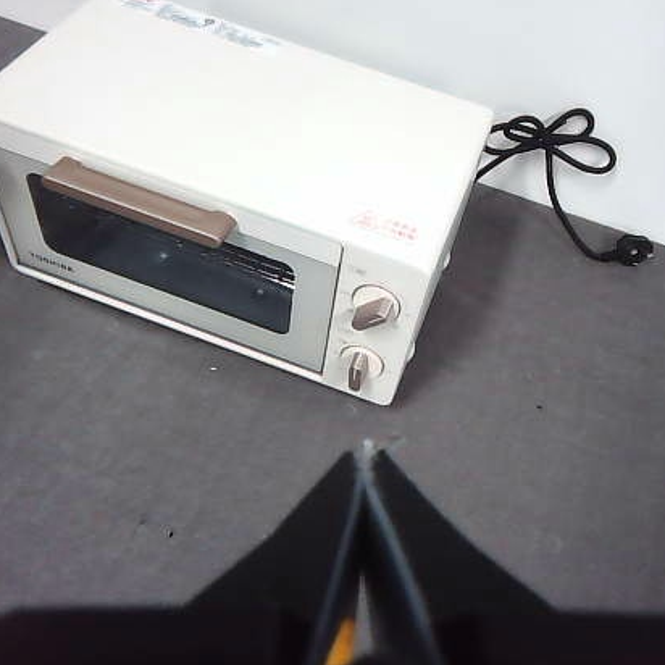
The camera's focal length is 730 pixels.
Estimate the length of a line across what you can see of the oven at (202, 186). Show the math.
Real span ≈ 27.0 cm
Edges: (156, 323), (255, 31)
Span in pixels = sqrt((255 - 156)^2 + (323 - 31)^2) = 308 px
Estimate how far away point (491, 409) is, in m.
0.682
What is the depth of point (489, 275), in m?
0.791
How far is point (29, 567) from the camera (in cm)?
52.8
